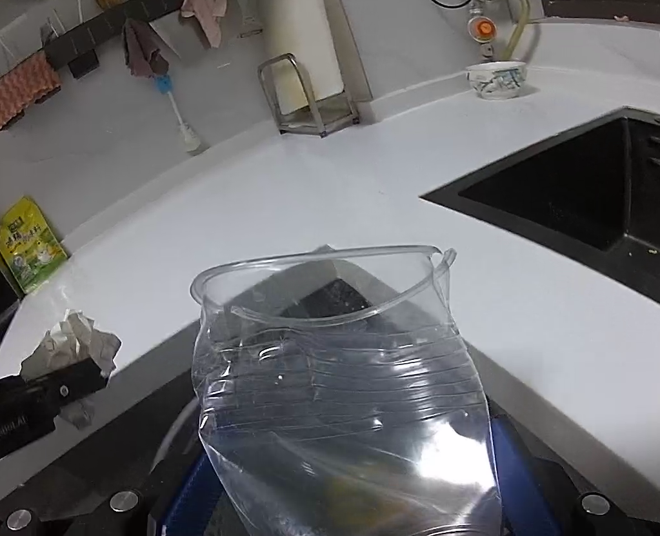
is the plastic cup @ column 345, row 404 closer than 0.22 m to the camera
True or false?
True
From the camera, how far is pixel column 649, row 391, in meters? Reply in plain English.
0.127 m or so.
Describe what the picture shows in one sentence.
A crumpled clear plastic cup is held up close to the camera in front of a white kitchen counter with a black sink on the right, a metal rack holding a white board at the back, and a yellow packet on the left.
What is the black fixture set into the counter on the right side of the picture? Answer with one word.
Sink
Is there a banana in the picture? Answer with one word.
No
